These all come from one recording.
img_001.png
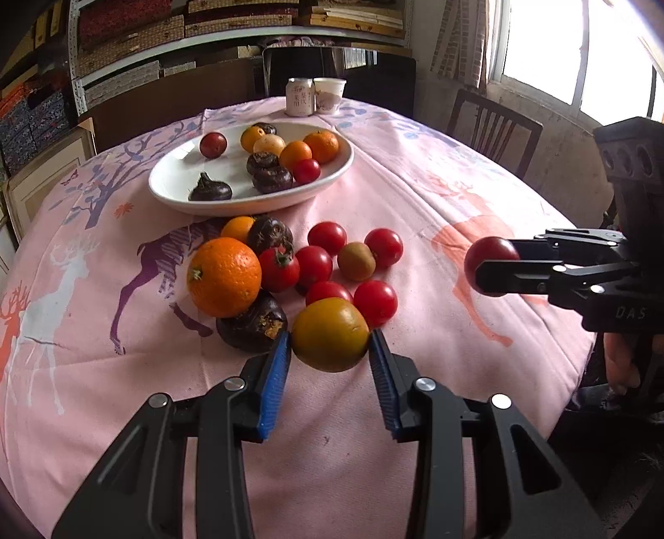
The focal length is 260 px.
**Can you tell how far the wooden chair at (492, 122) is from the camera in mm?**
698 millimeters

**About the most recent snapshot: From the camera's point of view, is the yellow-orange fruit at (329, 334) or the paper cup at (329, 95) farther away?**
the paper cup

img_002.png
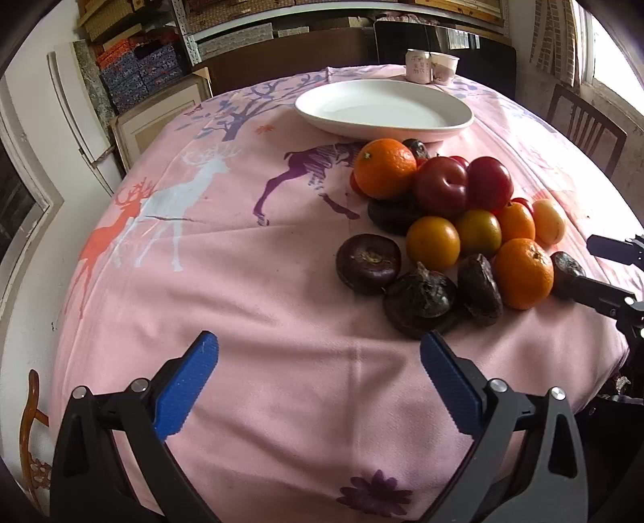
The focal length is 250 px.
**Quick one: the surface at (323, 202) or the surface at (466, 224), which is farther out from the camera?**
the surface at (323, 202)

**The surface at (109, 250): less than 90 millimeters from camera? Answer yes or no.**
no

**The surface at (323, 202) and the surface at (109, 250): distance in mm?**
252 millimeters

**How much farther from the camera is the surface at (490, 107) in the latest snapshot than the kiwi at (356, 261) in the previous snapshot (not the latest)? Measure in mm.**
148 millimeters

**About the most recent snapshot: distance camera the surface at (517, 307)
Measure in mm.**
116 millimeters

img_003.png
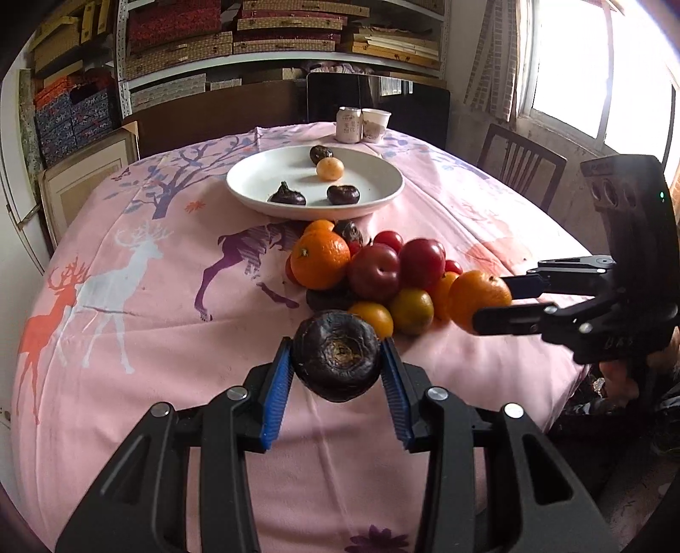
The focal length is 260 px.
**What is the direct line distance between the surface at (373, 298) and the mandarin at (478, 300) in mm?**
72 millimeters

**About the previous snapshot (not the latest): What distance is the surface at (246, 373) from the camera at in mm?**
129 millimeters

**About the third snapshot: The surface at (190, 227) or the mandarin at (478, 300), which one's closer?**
the mandarin at (478, 300)

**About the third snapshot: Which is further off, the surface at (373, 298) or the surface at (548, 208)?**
the surface at (548, 208)

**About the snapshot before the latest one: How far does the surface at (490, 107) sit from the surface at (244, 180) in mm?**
491 millimeters

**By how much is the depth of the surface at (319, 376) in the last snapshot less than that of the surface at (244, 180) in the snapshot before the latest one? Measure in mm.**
152 millimeters

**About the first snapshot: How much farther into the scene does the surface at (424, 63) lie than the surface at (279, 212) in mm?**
938 millimeters

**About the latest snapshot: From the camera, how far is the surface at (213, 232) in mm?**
289 millimeters

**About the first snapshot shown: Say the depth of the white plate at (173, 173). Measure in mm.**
277 millimeters

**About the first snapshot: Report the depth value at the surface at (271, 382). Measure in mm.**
81 millimeters

